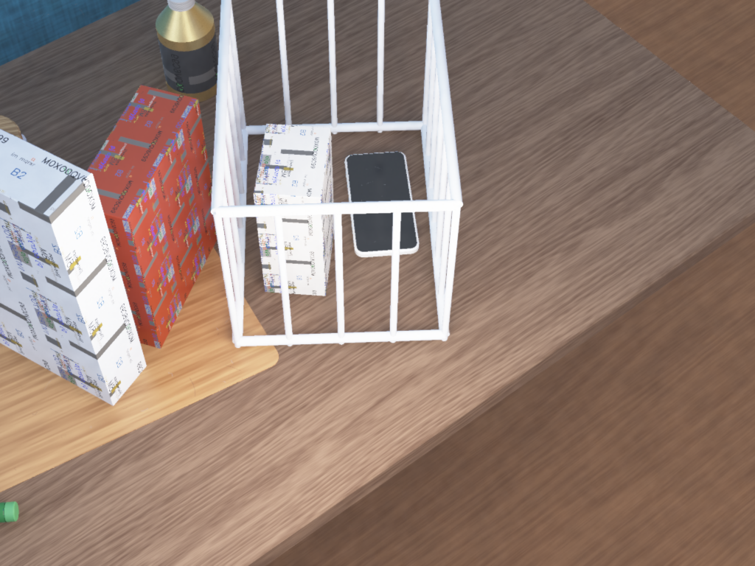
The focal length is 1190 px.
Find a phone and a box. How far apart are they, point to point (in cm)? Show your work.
Phone: pixel (380, 186), depth ≈ 133.2 cm
Box: pixel (157, 205), depth ≈ 110.1 cm
Gap across the image ≈ 21.0 cm
Depth gap = 133.2 - 110.1 = 23.1 cm
Distance = sqrt(gap across the image^2 + depth gap^2) = sqrt(21.0^2 + 23.1^2) = 31.2 cm
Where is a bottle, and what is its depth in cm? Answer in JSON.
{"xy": [188, 49], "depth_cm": 135.0}
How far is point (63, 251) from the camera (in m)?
0.974
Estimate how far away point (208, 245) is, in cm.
127.1
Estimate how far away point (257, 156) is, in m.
1.368
